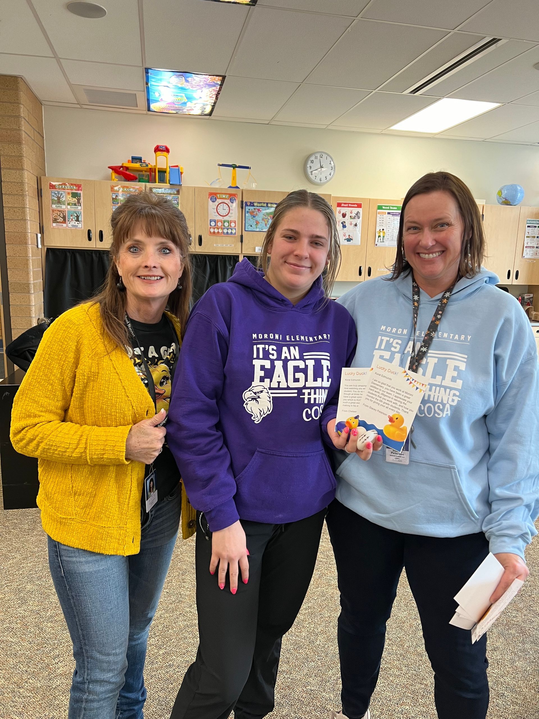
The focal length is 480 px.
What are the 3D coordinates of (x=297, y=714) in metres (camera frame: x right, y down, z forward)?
(0.10, 1.23, 1.66)

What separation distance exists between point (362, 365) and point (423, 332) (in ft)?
0.61

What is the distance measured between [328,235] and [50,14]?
8.93 feet

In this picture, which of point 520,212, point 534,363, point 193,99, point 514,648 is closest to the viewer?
point 534,363

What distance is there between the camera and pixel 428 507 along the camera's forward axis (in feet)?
4.04

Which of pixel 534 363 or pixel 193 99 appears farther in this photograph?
pixel 193 99

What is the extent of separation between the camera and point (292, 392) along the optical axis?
4.01 feet

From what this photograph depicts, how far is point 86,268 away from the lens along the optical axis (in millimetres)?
4469

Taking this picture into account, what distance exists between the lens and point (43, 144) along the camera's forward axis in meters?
4.58

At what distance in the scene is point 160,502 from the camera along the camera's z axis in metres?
1.32

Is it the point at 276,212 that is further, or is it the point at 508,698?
the point at 508,698

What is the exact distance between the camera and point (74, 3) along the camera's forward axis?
8.96 ft

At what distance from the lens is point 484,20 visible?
2889 mm

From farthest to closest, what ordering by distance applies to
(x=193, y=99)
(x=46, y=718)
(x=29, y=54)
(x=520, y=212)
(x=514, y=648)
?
(x=520, y=212) → (x=193, y=99) → (x=29, y=54) → (x=514, y=648) → (x=46, y=718)

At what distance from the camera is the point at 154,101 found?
4.36 m

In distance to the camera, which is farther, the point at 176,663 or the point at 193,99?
the point at 193,99

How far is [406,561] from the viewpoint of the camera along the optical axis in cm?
133

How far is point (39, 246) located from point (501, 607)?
4437 mm

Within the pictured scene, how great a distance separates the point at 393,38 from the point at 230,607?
3.43 metres

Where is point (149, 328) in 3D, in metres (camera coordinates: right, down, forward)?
(-0.32, -0.08, 1.29)

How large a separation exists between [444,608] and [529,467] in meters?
0.42

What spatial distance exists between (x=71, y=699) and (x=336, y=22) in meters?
3.45

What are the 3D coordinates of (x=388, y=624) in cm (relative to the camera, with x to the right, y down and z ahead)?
(54, 119, 216)
